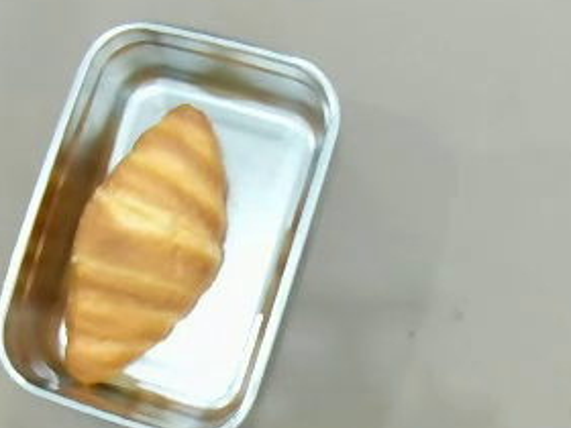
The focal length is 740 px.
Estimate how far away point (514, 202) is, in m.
0.380
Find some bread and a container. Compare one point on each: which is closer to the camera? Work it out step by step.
Bread: at (149, 235), depth: about 33.6 cm
Container: at (190, 392), depth: about 38.0 cm
Compare the depths: 33.6 < 38.0
Answer: bread
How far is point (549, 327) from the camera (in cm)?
37.7
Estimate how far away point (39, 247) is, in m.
0.339
